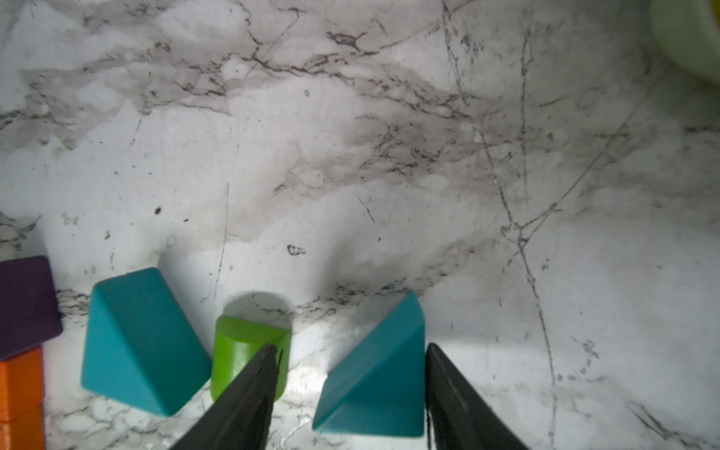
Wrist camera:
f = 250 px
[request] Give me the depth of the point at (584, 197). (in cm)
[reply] about 10.5cm
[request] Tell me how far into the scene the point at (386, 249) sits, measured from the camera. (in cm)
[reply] about 11.4cm
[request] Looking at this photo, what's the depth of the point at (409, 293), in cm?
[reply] about 11.3cm
